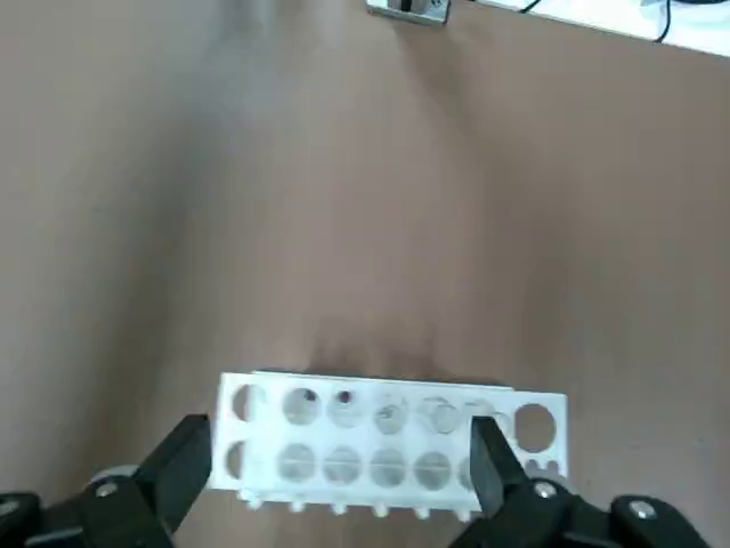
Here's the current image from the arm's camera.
**Question:** What's the z-distance of point 616,263 from the camera? Tell me briefly.
**Answer:** Point 616,263 sits about 15.9 inches away.

**Question:** How far does the camera sit from point 340,368? Tell me briefly.
**Answer:** That's 14.7 inches.

**Question:** How much distance separates the camera from point 615,274? Tell me briefly.
**Answer:** Somewhere near 15.8 inches.

**Question:** Let me know the depth of point 124,230. Tell me briefly.
**Answer:** Close to 15.2 inches.

